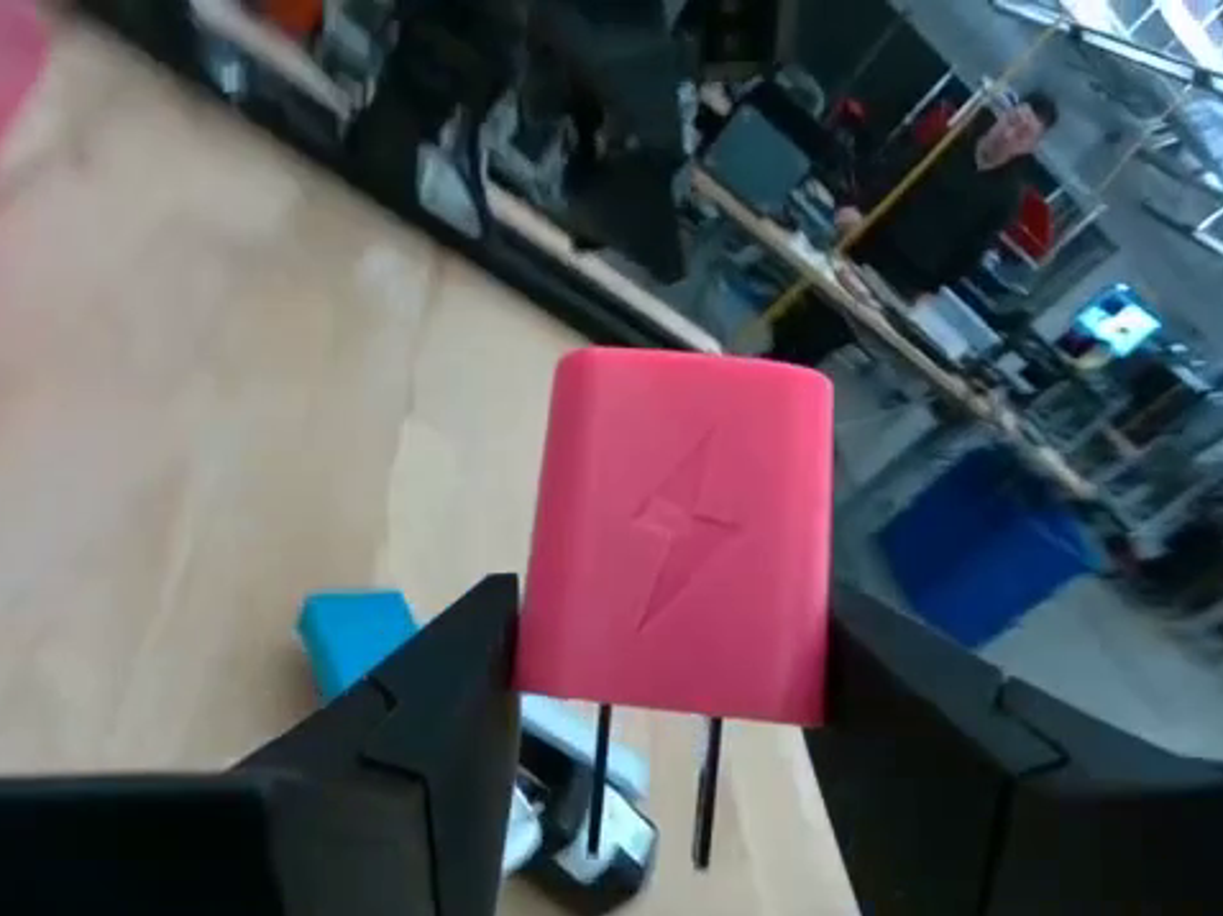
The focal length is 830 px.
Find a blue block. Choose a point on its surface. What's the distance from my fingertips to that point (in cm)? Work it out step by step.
Where the fingertips would meet: pixel (652, 606), depth ≈ 10.9 cm
Blue block: pixel (354, 625), depth ≈ 26.5 cm
Forward = object depth - fingertip depth = 26.5 - 10.9 = 15.6 cm
Right of the fingertips ≈ -8.0 cm
Down from the fingertips ≈ 3.3 cm
Total distance = √(forward² + right² + down²) = √(15.6² + (-8.0)² + 3.3²) = 17.8 cm
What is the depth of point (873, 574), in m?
3.045
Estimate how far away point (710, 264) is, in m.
2.475
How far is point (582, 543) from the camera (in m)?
0.086
